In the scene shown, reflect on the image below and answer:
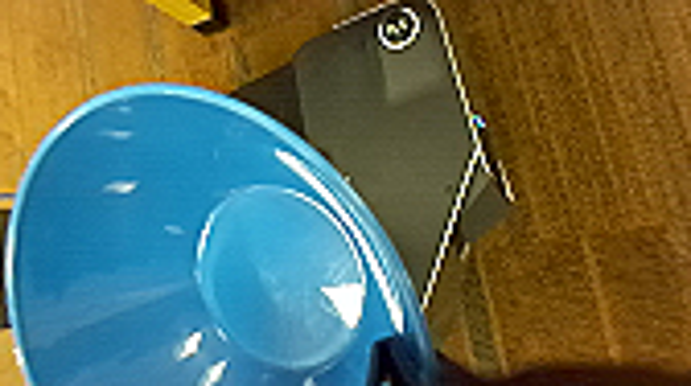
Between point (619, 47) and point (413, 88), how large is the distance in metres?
0.439

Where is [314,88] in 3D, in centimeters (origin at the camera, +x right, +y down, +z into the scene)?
(-4.5, -15.8, 55.9)

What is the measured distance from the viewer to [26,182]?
0.492 feet

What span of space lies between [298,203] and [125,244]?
0.285 ft

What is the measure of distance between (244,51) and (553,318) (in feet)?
3.009

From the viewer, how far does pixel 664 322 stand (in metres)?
0.638

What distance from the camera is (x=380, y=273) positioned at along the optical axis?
11.2 centimetres

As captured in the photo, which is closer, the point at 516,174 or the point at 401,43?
the point at 401,43

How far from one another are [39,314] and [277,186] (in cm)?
11.7

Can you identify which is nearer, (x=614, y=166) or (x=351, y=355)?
(x=351, y=355)

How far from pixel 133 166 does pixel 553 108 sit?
2.396ft

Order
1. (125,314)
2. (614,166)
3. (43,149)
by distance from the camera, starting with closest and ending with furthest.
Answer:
(43,149) < (125,314) < (614,166)

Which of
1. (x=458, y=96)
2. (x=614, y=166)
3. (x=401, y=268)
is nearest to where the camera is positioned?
(x=401, y=268)

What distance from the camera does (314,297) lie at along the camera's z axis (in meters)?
0.179

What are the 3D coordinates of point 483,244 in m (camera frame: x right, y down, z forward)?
(0.280, 0.104, 0.752)

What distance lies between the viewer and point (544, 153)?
0.701 m

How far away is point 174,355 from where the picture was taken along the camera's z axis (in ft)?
0.601

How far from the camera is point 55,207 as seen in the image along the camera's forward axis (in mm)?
161

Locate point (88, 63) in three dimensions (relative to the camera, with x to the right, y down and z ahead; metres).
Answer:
(-0.823, -0.418, 1.193)

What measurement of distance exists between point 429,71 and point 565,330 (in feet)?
1.833

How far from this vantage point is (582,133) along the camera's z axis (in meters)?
0.678

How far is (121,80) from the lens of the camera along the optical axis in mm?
1132

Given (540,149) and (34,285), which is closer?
(34,285)
